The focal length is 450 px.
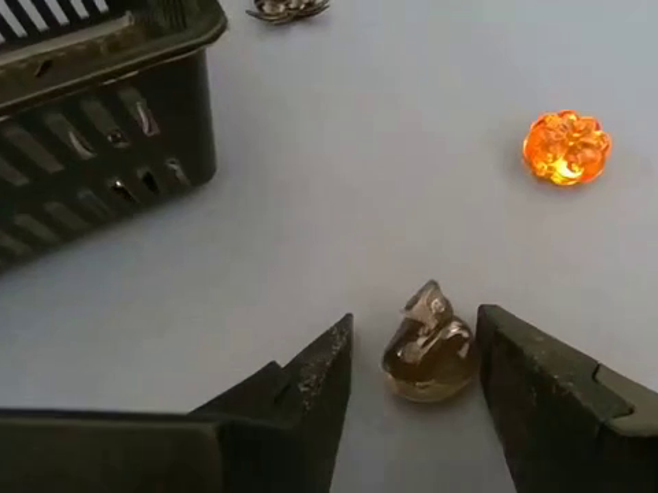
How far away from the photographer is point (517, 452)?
0.08 meters

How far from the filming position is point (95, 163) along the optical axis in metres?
0.10

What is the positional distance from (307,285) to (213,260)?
0.03 m

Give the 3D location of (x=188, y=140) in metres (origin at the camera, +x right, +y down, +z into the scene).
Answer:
(-0.033, -0.025, 0.109)

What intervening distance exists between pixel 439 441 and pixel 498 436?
0.043ft

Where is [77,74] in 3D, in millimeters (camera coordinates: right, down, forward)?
(-44, -30, 82)

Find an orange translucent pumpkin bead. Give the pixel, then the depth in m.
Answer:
(565, 145), 0.115 m

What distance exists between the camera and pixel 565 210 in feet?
0.37

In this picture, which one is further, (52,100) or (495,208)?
(495,208)

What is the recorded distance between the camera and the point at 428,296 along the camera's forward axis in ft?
0.30

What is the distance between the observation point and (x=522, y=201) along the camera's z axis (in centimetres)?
11.6

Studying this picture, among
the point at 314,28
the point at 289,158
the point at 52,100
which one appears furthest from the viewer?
the point at 314,28

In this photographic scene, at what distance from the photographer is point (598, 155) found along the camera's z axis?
11.3 centimetres

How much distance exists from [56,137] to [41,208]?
0.03 meters

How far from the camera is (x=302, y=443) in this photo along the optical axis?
59mm

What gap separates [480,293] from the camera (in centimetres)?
10.5

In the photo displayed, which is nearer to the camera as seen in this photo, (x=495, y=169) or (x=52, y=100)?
(x=52, y=100)

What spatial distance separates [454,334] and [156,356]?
67 millimetres
